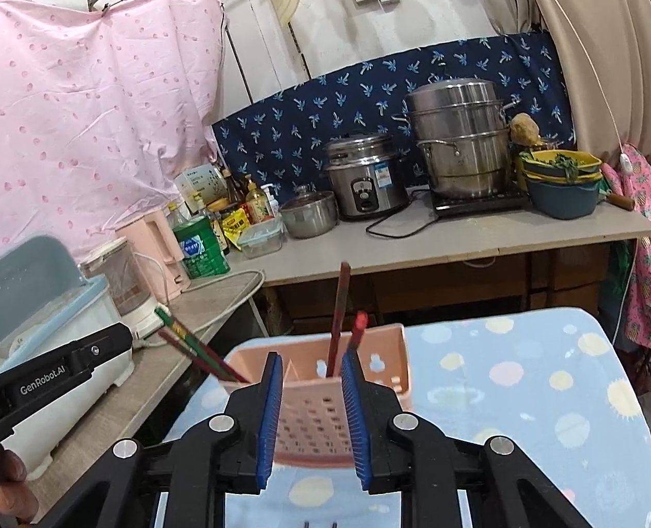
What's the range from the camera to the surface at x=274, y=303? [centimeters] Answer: 94.9 cm.
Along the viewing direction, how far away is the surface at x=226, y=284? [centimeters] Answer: 78.6 cm.
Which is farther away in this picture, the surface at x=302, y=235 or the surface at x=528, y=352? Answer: The surface at x=302, y=235.
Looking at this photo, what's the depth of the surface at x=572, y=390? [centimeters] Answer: 28.7 cm.
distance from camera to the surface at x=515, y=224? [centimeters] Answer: 70.4 cm.
